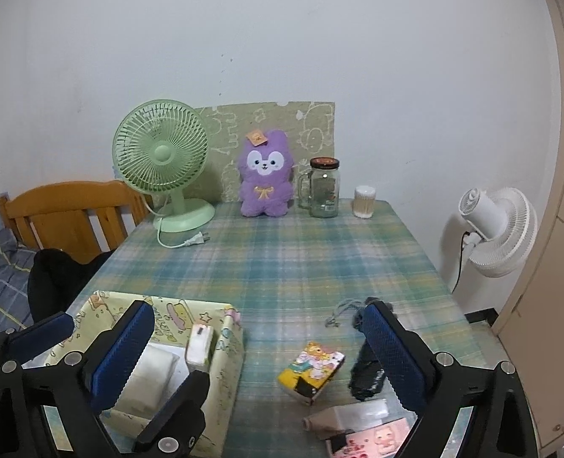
### Give me the range from the camera to the purple plush toy located at 265,175.
Options: 1167 millimeters | 623 millimeters
623 millimeters

### What depth does the camera see the yellow cartoon tissue pack located at 312,369 at?
Options: 814 millimeters | 468 millimeters | 269 millimeters | 1414 millimeters
269 millimeters

### Find the distance between the plaid tablecloth located at 302,260 and the camera.
Options: 501 millimeters | 329 millimeters | 765 millimeters
501 millimeters

### Please tell me the depth of the cotton swab tub located at 365,201 as seen from the camera.
Options: 1652 millimeters | 629 millimeters | 1019 millimeters
629 millimeters

### Tell me the distance from the viewpoint to the spot at pixel 471,205.
Options: 590 millimeters | 355 millimeters
590 millimeters

### The spot at pixel 264,12 — depth?
Options: 310 millimeters | 193 millimeters | 497 millimeters
497 millimeters

### Compare the depth of the green desk fan located at 162,167 and the spot at pixel 407,139; which is closer to the camera?
Options: the green desk fan located at 162,167 | the spot at pixel 407,139
the green desk fan located at 162,167

### Farther one, the spot at pixel 381,206 or the spot at pixel 180,63?
Options: the spot at pixel 180,63 | the spot at pixel 381,206
the spot at pixel 381,206

